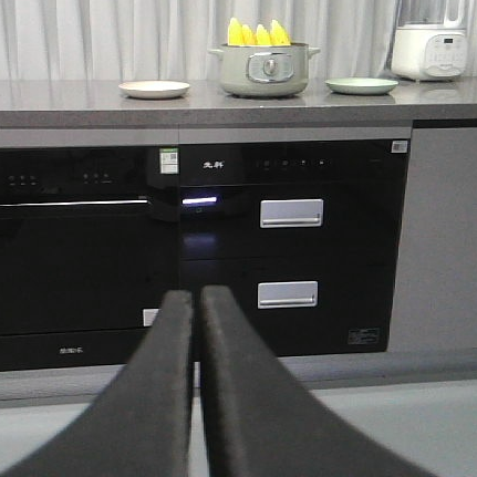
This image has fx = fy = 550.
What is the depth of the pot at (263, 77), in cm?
134.8
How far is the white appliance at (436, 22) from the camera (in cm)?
173.9
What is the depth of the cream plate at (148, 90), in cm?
144.2
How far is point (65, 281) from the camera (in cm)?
140.2
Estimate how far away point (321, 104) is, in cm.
135.8
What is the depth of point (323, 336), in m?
1.539
